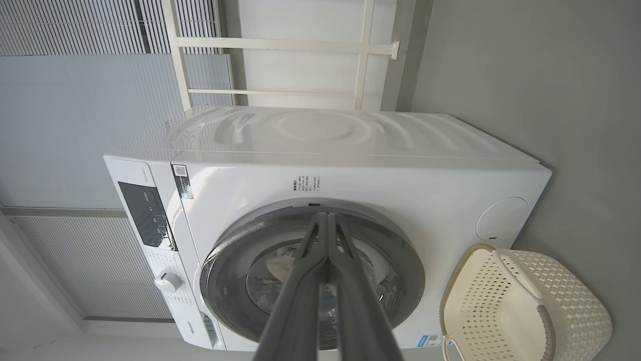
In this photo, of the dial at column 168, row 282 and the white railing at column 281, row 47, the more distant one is the white railing.
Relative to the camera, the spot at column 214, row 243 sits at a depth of 47.2cm.
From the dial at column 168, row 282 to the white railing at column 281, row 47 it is 86.9cm.
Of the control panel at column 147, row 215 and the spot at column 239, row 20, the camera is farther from the spot at column 239, row 20.
